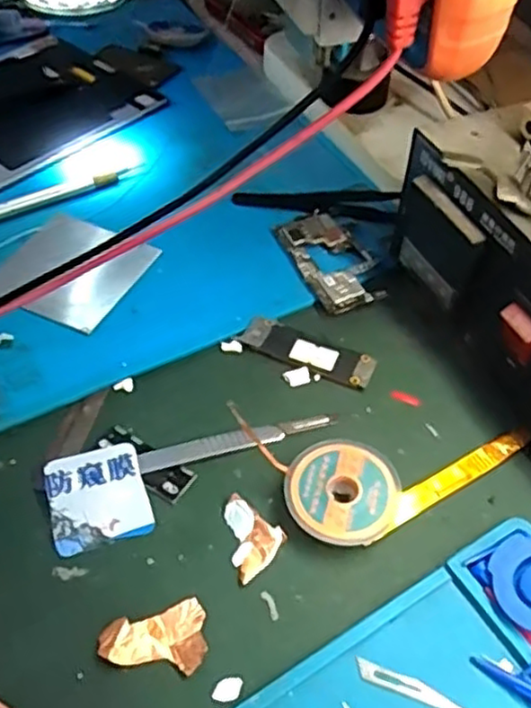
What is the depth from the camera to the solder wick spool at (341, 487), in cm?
27.6
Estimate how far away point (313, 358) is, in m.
0.325
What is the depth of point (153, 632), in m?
0.237
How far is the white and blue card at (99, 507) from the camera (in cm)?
27.2
